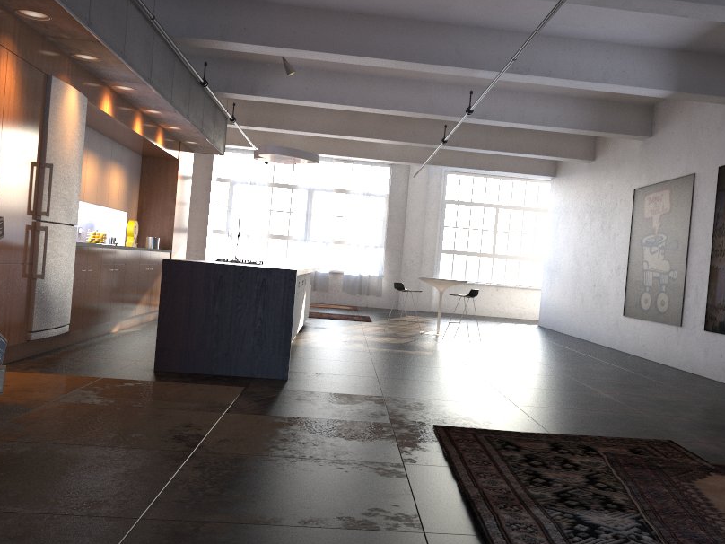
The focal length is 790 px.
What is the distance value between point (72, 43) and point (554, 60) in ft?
17.5

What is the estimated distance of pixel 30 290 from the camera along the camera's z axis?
7.00 metres

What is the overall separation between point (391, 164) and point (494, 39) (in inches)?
454

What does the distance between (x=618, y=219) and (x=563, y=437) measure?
911cm

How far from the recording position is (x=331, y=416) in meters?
5.46

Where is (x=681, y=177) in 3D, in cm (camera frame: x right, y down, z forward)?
(454, -135, 1103)

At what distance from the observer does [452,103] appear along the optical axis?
40.2 feet

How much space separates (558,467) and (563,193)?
536 inches

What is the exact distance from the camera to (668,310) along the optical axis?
1107 cm

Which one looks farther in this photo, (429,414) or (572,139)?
(572,139)

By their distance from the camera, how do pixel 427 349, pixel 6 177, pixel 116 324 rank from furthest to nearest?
pixel 427 349 → pixel 116 324 → pixel 6 177

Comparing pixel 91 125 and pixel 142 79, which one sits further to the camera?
pixel 91 125

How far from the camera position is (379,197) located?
20687mm

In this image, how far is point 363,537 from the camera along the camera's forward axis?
3.05m

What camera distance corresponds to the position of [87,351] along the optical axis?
25.9ft

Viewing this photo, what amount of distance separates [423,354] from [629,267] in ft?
15.5

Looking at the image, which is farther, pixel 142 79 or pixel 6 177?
pixel 142 79

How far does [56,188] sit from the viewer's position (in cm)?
726

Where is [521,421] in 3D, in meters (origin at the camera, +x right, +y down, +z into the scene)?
(1.17, 1.10, 5.75)

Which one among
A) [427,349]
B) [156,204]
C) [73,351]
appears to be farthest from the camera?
[156,204]

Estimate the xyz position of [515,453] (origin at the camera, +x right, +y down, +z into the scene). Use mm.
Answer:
(891, 1058, 4561)

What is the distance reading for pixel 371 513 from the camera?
3.36 m

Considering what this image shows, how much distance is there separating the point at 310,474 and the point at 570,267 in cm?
1320
